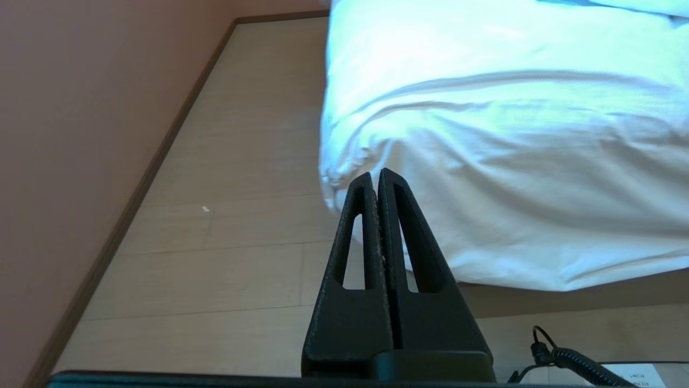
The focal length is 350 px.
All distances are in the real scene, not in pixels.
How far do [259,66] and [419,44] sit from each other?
1.548 m

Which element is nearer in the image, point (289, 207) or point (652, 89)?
point (652, 89)

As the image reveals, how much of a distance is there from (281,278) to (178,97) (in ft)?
3.394

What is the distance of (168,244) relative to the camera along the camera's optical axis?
3.460 ft

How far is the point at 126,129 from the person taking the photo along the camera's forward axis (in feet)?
3.790

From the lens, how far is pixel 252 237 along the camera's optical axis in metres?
1.044

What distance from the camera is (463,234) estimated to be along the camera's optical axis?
502 millimetres

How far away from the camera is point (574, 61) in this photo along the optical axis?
1.489 feet

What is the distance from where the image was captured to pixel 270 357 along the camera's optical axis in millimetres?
793

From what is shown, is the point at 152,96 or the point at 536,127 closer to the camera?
the point at 536,127

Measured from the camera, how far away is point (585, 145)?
426 millimetres

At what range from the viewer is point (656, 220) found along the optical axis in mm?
489

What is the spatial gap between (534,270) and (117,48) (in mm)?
1344

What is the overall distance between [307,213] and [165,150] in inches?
27.14

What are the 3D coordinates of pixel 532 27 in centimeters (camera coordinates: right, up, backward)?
(29.7, 27.0, -55.1)

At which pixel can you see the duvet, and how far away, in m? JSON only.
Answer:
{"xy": [511, 135], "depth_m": 0.429}

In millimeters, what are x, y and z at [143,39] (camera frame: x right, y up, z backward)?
(-747, 585, -1288)

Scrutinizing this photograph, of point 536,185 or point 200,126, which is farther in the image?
point 200,126
